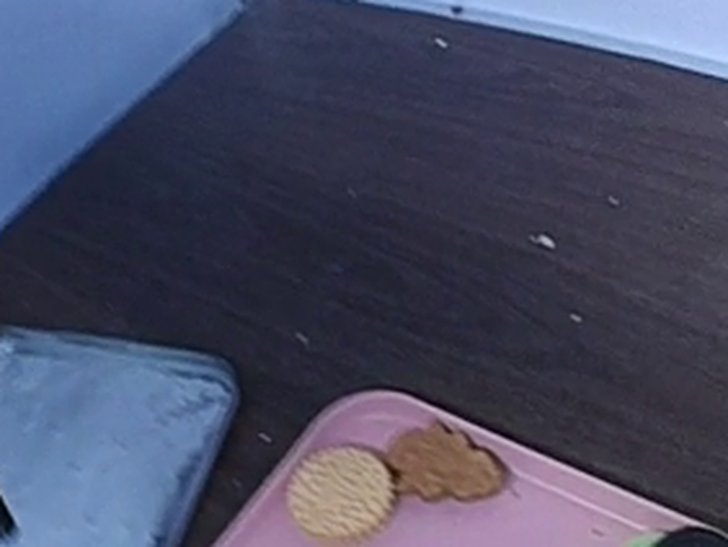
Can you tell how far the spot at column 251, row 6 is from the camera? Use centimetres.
It's roughly 72.6 centimetres from the lens.
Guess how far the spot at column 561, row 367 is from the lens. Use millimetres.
Roughly 417 millimetres from the viewpoint.
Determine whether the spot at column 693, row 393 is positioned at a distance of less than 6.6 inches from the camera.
No.
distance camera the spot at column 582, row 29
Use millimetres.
The spot at column 582, row 29 sits about 614 millimetres away.
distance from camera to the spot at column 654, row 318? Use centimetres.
42.3 centimetres.
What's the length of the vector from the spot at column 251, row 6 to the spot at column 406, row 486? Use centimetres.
48.7 centimetres or so.
